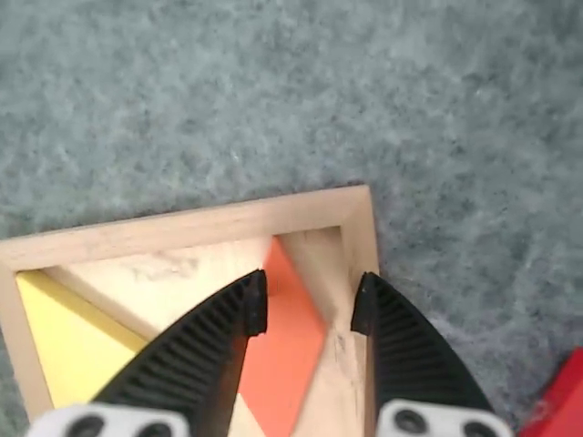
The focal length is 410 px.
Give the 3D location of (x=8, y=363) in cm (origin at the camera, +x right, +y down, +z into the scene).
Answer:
(-10.3, 5.1, 14.4)

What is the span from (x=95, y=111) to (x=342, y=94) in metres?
0.075

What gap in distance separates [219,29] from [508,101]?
0.284ft

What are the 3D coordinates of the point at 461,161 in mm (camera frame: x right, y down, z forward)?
(49, -17, 124)

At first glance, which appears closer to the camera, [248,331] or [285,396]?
[248,331]

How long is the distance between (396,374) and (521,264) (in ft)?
0.225

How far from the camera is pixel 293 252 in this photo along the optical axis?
0.130 meters

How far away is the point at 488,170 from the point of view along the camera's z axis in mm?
124

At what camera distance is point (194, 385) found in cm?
8.3

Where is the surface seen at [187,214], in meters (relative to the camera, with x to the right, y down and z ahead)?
(-0.034, -0.001, 0.124)

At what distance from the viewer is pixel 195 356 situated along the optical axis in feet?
0.296

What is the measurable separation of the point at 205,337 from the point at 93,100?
8.1 cm

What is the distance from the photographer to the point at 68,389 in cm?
13.5

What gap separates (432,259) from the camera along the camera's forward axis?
0.130 m

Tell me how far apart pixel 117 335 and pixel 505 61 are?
0.144m

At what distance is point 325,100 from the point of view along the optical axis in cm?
12.2

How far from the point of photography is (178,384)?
0.083 m

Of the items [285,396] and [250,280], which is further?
[285,396]

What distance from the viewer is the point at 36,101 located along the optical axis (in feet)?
0.414
